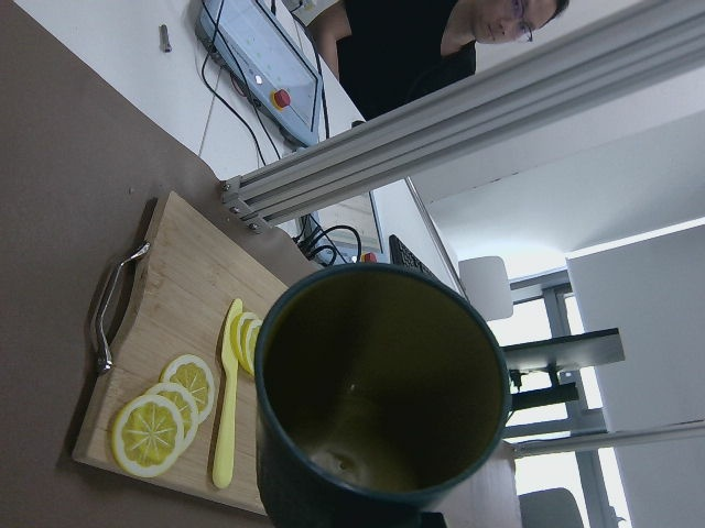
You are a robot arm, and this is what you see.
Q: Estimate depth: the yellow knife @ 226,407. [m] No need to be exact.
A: 0.45 m
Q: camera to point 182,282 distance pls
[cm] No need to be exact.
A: 45 cm
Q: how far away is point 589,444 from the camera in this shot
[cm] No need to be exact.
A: 138 cm
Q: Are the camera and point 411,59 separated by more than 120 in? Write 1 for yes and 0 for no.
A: 0
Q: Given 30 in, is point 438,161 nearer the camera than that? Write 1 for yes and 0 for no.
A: 1
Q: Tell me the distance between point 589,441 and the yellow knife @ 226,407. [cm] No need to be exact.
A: 124 cm
